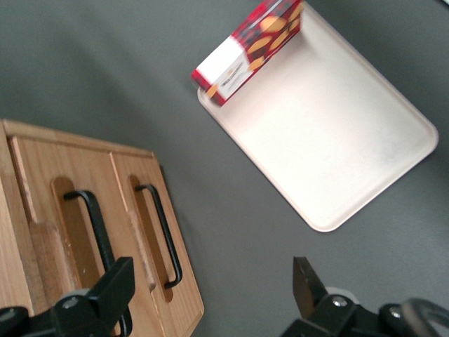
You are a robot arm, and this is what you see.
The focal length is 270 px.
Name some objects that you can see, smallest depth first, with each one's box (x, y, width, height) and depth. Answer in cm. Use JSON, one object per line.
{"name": "wooden cabinet", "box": [0, 121, 203, 215], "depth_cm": 26.2}
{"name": "red cracker box", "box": [192, 0, 110, 106], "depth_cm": 42.2}
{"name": "white tray", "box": [199, 6, 239, 226], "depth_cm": 50.1}

